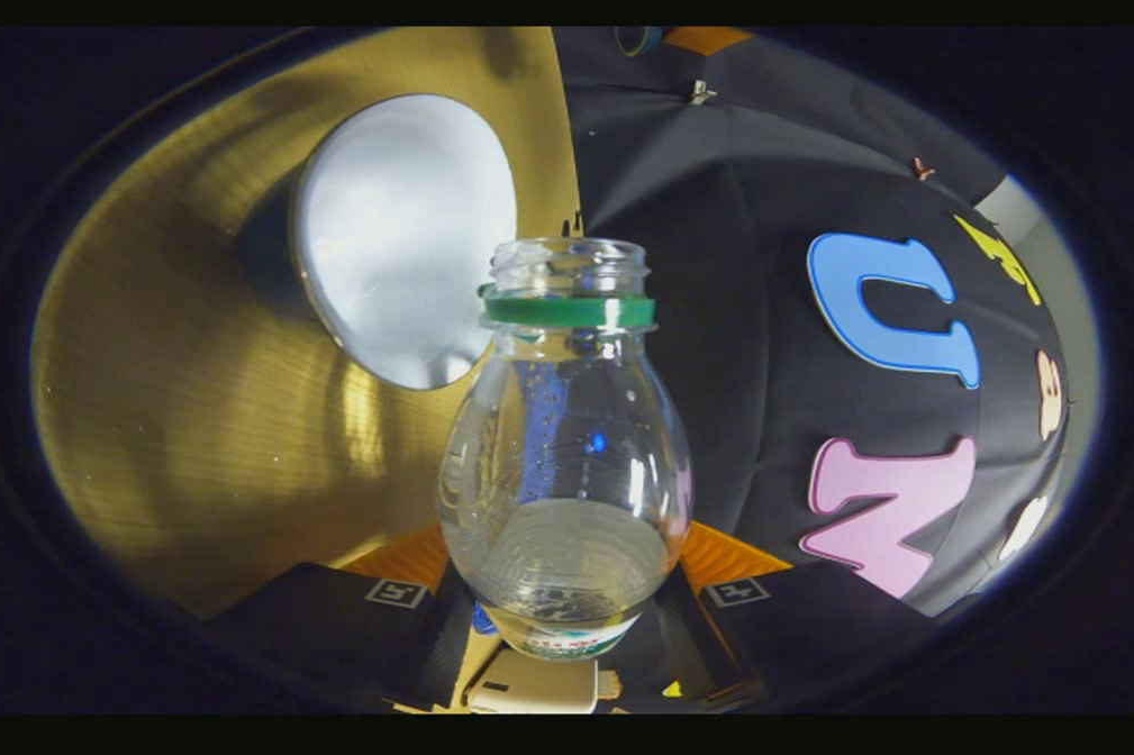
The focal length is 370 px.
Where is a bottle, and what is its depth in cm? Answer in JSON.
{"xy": [564, 479], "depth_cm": 7.9}
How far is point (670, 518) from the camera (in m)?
0.086
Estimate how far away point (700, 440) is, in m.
0.461
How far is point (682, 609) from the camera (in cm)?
8.0
